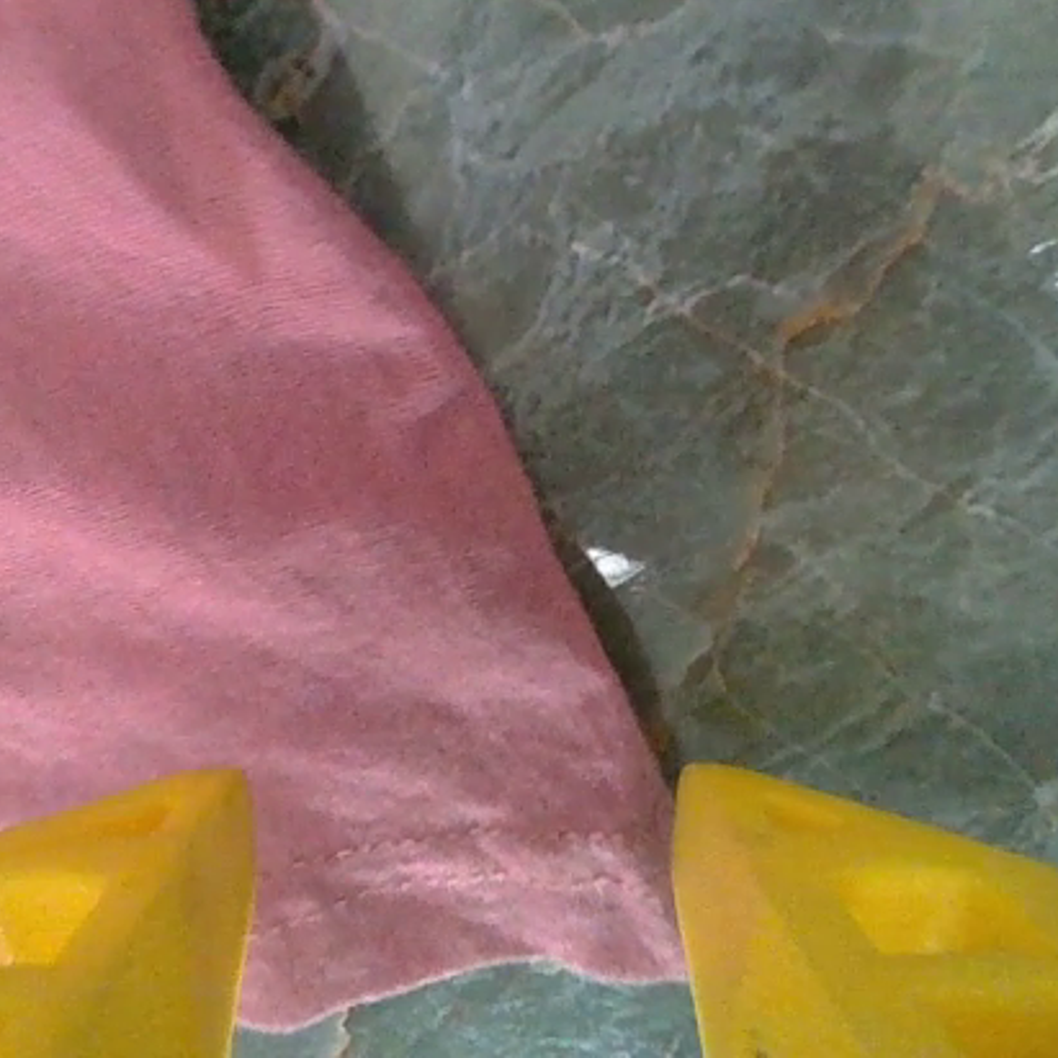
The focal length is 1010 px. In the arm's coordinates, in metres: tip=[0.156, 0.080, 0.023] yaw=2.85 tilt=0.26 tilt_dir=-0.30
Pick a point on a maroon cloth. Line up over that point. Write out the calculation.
Maroon cloth: at (68, 472)
Where the gripper would land: (484, 748)
Error right in the picture ~ -0.039 m
Error up in the picture ~ 0.027 m
Picture right, in the arm's axes = (cos(yaw), sin(yaw)) = (cos(2.85), sin(2.85)) = (-0.958, 0.287)
Picture up, in the arm's axes = (-sin(yaw), cos(yaw)) = (-0.287, -0.958)
Move = error right * picture right + error up * picture up = -0.039 * (-0.958, 0.287) + 0.027 * (-0.287, -0.958) = (0.030, -0.037) m
New position = tip + move = (0.156, 0.080) + (0.030, -0.037) = (0.186, 0.043) m
Length of the move = sqrt(0.030**2 + (-0.037)**2) = 0.048 m
Lined up to begin with (within 0.02 m)? 0.048 >= 0.02, so no
